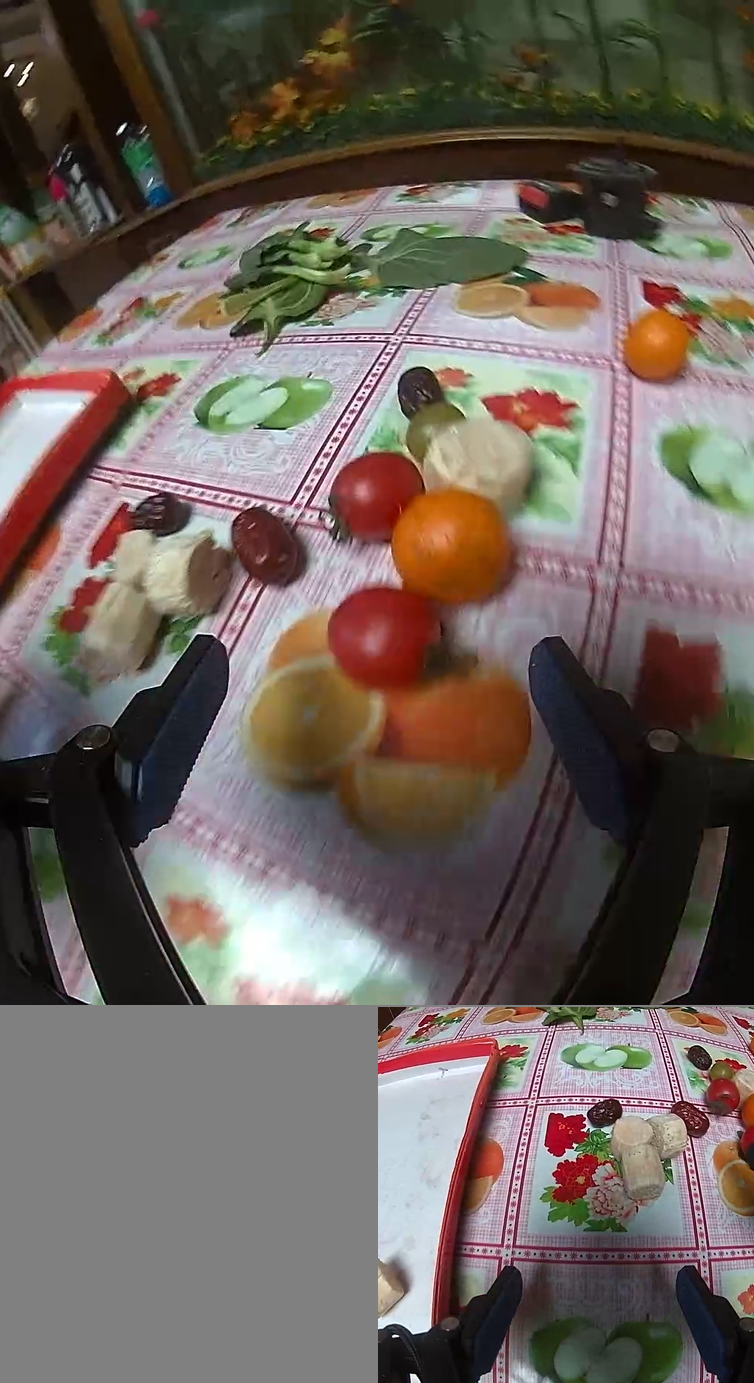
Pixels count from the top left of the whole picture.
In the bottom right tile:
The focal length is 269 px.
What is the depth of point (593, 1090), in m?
0.210
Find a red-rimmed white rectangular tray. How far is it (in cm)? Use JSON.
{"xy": [384, 1169], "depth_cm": 17.2}
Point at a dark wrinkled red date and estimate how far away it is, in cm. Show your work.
Pixel: (605, 1112)
Opposite edges: (588, 1120), (622, 1107)
Size in pixels = sqrt((622 - 588)^2 + (1120 - 1107)^2) = 36 px
Physical size ≈ 2.6 cm
Distance from the camera = focal length * physical size / size in pixels = 269 * 2.6 / 36 = 19.4 cm
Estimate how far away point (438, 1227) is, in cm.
15.6
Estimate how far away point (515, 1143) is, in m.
0.187
